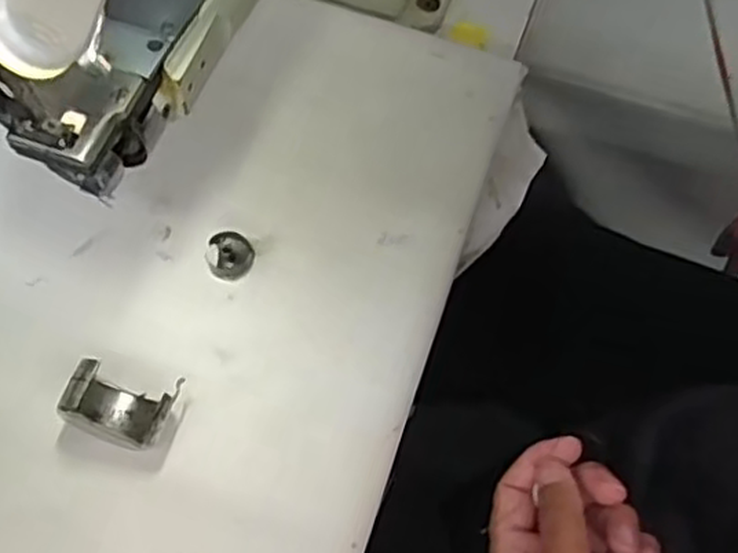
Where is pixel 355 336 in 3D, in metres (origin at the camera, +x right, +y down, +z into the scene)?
(-0.007, 0.031, 0.423)

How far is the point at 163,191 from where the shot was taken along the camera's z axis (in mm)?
453

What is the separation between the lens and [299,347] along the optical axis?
1.373ft

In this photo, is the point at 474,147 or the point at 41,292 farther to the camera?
the point at 474,147

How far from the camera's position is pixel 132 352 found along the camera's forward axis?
413mm

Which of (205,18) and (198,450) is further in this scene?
(198,450)

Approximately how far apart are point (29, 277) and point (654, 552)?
0.343 meters

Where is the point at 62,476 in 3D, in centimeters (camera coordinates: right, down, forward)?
(-14.3, 9.4, 38.1)

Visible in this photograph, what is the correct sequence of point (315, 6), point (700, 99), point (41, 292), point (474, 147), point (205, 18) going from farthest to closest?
point (700, 99) → point (315, 6) → point (474, 147) → point (41, 292) → point (205, 18)

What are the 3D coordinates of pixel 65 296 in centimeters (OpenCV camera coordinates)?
(-15.8, 1.0, 42.4)

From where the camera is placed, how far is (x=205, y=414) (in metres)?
0.399

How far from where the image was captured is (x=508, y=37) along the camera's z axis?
55.0cm

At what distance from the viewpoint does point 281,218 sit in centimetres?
44.8

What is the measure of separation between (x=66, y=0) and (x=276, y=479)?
25.0 centimetres

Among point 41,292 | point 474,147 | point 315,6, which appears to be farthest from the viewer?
point 315,6

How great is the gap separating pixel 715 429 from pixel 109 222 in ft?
1.249

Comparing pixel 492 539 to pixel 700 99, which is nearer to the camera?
pixel 492 539

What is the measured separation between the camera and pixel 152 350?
0.415 metres

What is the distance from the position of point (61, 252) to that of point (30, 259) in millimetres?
16

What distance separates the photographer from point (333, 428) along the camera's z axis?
399mm

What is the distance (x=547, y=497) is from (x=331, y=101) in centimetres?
24.8

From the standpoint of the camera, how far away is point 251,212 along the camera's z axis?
44.7 centimetres

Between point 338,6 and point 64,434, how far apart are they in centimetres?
30.4
